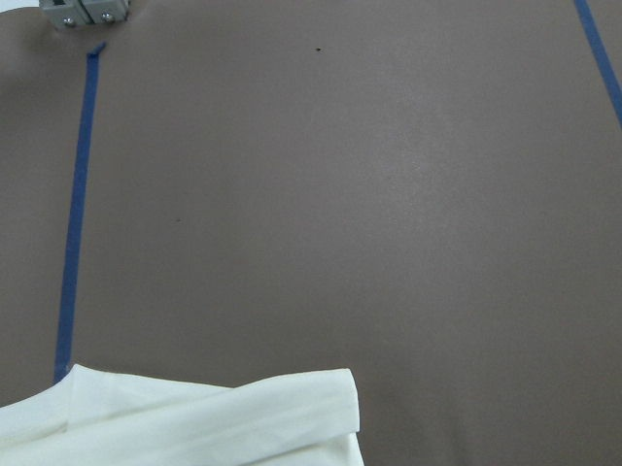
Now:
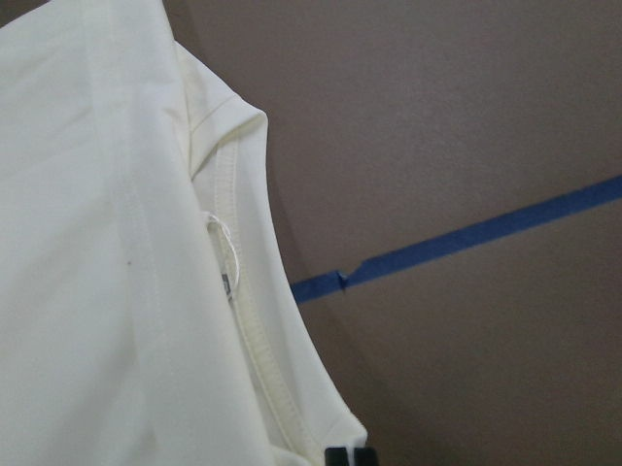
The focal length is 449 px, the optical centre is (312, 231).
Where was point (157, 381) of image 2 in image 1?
out of view
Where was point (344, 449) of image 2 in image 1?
out of view
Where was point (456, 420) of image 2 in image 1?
out of view
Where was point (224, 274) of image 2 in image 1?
out of view
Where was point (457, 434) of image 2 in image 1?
out of view
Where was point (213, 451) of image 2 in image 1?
out of view
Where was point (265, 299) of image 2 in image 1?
out of view
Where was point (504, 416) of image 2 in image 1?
out of view
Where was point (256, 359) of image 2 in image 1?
out of view
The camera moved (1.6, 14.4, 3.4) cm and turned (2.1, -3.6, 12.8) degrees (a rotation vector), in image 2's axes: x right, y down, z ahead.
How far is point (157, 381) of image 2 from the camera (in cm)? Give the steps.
Same point in image 1: out of view, so can't triangulate
Depth ≈ 18.2 cm
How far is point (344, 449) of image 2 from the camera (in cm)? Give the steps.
Same point in image 1: out of view, so can't triangulate
Depth ≈ 13.9 cm
